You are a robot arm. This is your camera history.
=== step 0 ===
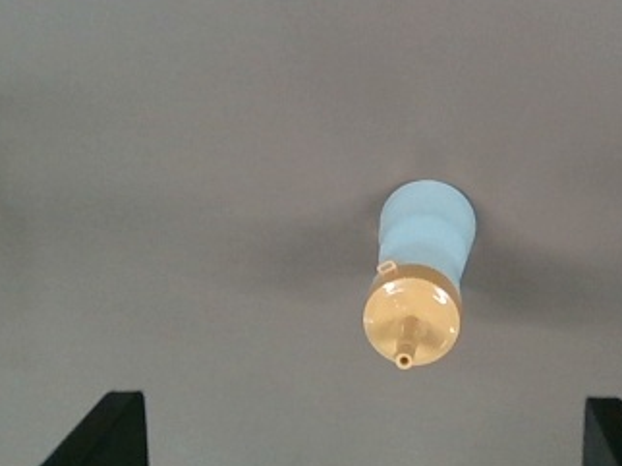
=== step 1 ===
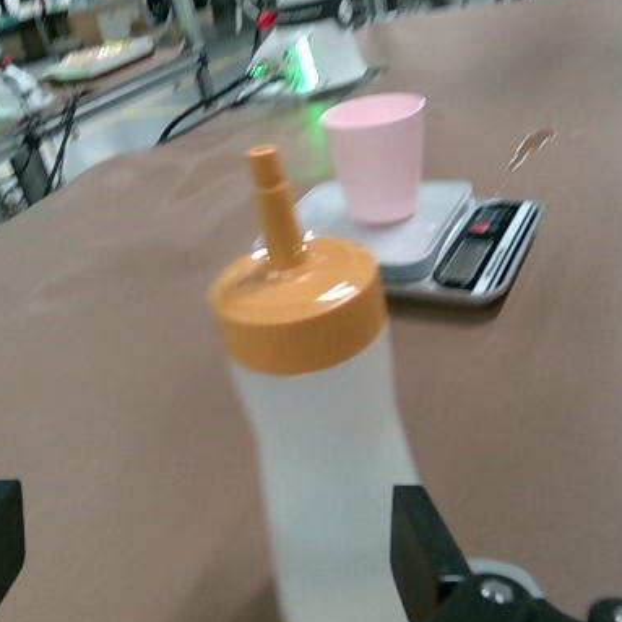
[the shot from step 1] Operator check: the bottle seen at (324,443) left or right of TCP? Right, as far as I can tell.
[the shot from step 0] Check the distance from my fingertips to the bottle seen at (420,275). Looks like 25.0 cm.
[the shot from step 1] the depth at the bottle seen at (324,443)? 19.2 cm, roughly.
